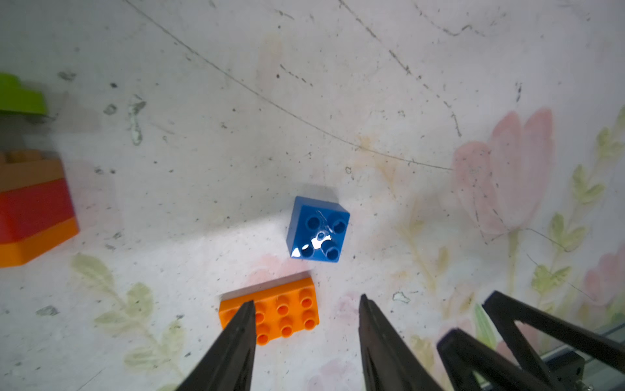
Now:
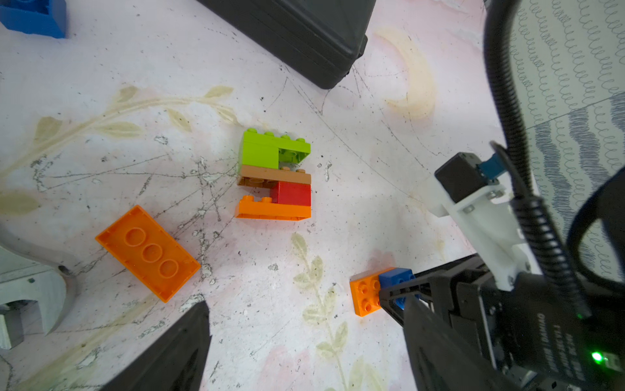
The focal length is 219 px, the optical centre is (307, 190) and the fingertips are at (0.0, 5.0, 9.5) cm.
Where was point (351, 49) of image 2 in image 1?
out of view
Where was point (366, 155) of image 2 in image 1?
[246, 65]
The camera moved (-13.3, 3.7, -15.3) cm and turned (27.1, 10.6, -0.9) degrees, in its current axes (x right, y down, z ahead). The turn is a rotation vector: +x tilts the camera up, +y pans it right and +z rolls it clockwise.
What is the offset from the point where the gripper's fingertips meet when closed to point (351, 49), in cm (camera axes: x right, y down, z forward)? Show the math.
Match in image 1: out of view, so can't triangulate
Estimated depth ~ 22.0 cm
Right of the camera ~ 4.3 cm
Down from the camera ~ -13.2 cm
Offset = (right, down, depth) - fingertips = (4.3, -13.2, 22.0) - (0.0, 5.0, 9.5) = (4.3, -18.2, 12.5) cm
Is that point where the fingertips would close? no
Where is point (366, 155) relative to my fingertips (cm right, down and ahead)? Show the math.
Match in image 1: (246, 65)
Lens distortion: small
Without the rotation = (246, 65) rotated by (-27.1, -10.6, 0.9) degrees = (212, 175)
Parallax in x = 212 - 366 = -154 px
Pixels from centre = 212 - 307 = -95 px
Depth = (focal length * move right - pixels from centre * move ahead) / parallax = (219 * (-13.3) - (-95) * (-15.3)) / (-154) = (-2912.7 - 1453.5) / (-154) = -4366.2 / (-154) = 28.4 cm
Right of the camera ~ 7.6 cm
Down from the camera ~ -4.2 cm
Offset = (right, down, depth) - fingertips = (7.6, -4.2, 28.4) - (0.0, 5.0, 9.5) = (7.6, -9.2, 18.9) cm
Is that point where the fingertips would close? no
